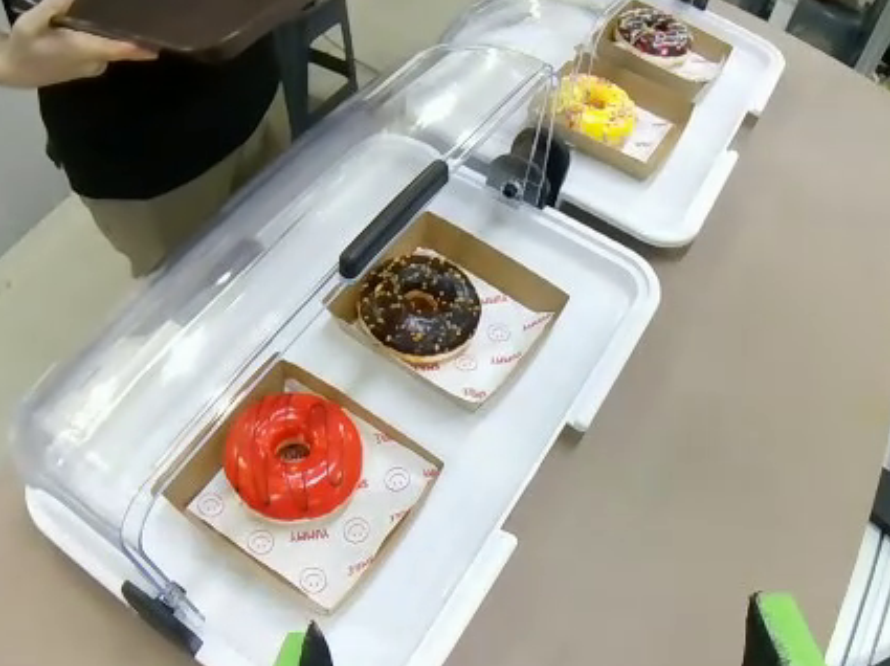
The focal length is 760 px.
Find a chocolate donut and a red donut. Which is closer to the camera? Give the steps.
Chocolate donut: at (419, 306), depth ≈ 56.7 cm
Red donut: at (294, 447), depth ≈ 50.1 cm
Depths: 50.1 < 56.7
Closer to the camera: red donut
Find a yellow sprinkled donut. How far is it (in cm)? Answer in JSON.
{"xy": [595, 107], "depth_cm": 72.2}
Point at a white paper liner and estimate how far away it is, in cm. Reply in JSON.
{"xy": [512, 327], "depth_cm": 59.3}
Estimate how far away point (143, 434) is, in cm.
33.9
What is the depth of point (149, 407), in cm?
34.6
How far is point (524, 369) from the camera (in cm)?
57.4
